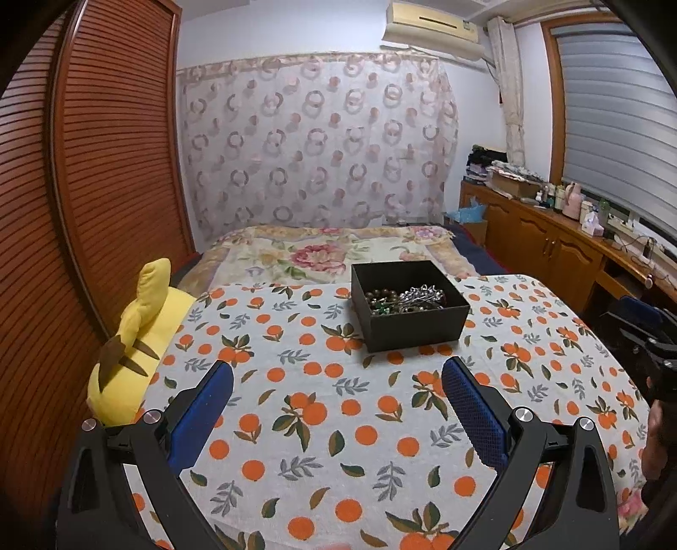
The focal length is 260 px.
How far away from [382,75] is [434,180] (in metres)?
1.028

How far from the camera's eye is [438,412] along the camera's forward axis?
9.04 inches

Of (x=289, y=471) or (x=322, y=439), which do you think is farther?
(x=322, y=439)

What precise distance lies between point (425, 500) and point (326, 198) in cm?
212.4

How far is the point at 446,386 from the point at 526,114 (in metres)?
2.497

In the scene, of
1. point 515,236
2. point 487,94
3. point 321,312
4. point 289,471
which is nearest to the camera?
point 289,471

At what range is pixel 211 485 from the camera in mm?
158

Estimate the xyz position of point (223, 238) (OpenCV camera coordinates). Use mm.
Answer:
(-623, -271, 1302)

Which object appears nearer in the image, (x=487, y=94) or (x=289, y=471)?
(x=289, y=471)

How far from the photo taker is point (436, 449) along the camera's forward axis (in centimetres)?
19.4

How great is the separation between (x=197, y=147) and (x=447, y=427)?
2.322m

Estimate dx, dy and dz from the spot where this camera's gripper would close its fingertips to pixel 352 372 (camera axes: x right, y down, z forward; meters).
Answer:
(0.016, 0.060, 0.150)

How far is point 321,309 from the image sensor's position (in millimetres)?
383

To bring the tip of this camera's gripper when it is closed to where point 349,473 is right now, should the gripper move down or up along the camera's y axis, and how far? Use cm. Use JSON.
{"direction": "down", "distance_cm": 12.2}

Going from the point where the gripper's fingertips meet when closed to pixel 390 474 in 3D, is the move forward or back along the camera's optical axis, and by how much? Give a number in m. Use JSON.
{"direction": "forward", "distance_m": 0.048}

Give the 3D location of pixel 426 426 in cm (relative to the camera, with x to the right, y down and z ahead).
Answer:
(8.5, 13.4, 21.7)

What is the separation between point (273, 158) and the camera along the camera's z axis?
1844mm

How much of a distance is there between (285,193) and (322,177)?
326 millimetres

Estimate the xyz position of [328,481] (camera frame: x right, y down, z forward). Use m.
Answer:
(-0.009, 0.162, 0.174)

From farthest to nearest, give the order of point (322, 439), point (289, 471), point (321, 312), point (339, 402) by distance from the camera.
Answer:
point (321, 312)
point (339, 402)
point (322, 439)
point (289, 471)

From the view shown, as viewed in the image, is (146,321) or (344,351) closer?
(344,351)

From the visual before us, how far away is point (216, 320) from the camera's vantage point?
360mm

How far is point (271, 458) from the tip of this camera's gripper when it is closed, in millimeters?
144

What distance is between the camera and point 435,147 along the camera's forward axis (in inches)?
73.49

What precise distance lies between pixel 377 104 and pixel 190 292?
74.97 inches

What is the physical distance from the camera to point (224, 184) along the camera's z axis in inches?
74.24

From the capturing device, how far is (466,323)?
347 millimetres
